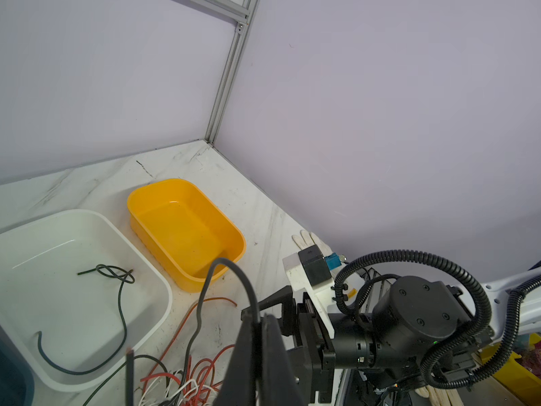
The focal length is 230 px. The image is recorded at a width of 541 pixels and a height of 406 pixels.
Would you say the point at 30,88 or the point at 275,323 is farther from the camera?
the point at 30,88

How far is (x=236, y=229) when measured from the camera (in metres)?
0.513

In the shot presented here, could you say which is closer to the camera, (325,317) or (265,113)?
(325,317)

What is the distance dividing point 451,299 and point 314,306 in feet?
0.440

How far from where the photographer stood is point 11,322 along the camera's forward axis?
0.289m

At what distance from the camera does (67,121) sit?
0.460 meters

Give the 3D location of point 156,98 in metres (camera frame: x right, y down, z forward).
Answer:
(-0.310, -0.264, 0.600)

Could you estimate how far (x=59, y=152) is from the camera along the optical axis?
48.2 centimetres

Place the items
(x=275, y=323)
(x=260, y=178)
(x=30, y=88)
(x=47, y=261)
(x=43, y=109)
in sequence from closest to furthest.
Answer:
(x=275, y=323)
(x=47, y=261)
(x=30, y=88)
(x=43, y=109)
(x=260, y=178)

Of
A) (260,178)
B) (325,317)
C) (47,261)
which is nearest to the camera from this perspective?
(325,317)

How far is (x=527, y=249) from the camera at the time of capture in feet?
1.816

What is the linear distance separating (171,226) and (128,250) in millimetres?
134

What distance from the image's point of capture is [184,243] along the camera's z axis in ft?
1.640

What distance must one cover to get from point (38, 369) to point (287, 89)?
73.3cm

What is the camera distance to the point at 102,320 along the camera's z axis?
1.122ft

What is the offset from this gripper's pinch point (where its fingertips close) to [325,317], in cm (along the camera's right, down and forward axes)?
(6.4, 6.6, 15.6)

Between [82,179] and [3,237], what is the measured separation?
21.8 cm

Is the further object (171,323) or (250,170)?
(250,170)

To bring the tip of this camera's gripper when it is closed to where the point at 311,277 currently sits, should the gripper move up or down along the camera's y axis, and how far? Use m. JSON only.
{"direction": "down", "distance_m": 0.023}

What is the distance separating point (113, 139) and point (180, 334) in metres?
0.480

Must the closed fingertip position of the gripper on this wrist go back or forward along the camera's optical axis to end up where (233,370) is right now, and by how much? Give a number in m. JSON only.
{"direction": "back", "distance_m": 0.028}

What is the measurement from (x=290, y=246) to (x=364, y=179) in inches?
11.02

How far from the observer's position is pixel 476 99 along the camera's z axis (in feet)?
1.655

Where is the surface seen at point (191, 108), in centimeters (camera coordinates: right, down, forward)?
(-25.9, -28.7, 72.9)

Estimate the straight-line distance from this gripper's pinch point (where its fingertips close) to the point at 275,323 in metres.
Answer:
0.012

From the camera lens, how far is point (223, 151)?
90.0 cm

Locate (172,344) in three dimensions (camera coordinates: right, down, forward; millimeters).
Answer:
(-159, 215, 367)
